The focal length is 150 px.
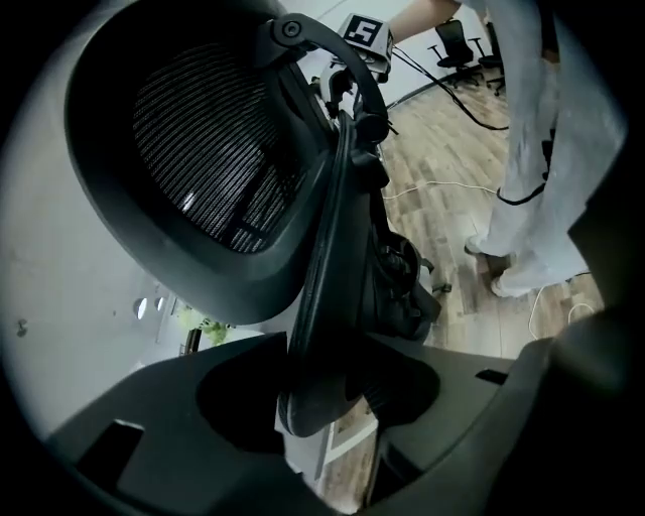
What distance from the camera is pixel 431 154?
113.7 cm

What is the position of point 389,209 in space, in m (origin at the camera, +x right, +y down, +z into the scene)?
(0.616, -0.452, 1.300)

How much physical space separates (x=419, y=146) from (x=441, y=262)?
4.482 feet

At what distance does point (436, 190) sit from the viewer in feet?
3.299

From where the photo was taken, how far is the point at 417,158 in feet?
4.102

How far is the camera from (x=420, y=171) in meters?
1.179

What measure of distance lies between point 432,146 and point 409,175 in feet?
1.533

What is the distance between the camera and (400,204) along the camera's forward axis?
1.232 m

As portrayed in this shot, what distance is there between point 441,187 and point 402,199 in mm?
352

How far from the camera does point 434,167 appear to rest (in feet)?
3.527

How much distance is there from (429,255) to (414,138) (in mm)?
1528

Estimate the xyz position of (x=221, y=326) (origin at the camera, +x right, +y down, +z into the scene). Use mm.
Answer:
(-336, 226, 424)

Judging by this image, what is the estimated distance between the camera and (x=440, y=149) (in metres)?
1.072

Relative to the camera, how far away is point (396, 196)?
4.244 ft

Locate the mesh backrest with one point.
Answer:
(203, 152)
